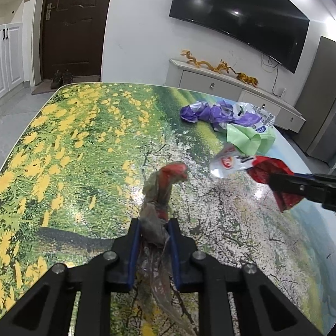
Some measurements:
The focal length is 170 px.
> Please tell me the depth of point column 104, row 201 as seen from the camera. No need to be exact. Tell me briefly.
147mm from the camera.
> Please tell me the depth of point column 47, row 58 as seen from the camera. No need to be exact. Tell me briefly.
1449mm from the camera.
> Please tell me the depth of point column 18, row 112 as seen from the camera. No need to be exact. Tell me briefly.
1013mm from the camera.
> Please tell me the depth of the flowered table at column 59, row 147 as seen from the camera. No need to be exact. Tell me briefly.
184mm from the camera.
> Please tell me the depth of point column 124, row 68 as seen from the camera. No need to be exact. Tell me briefly.
1344mm from the camera.
> Please tell me the depth of point column 226, row 53 as seen from the camera. No need to be exact. Tell me briefly.
1322mm from the camera.
> If I'm looking through this camera, how far away is point column 20, row 265? No need to be exact. Tell me briefly.
Approximately 80mm.
> Please estimate how far the flowered table at column 59, row 147 lies from point column 104, row 201. No need to be exact. Tell me briefly.
Around 105mm, point to point.
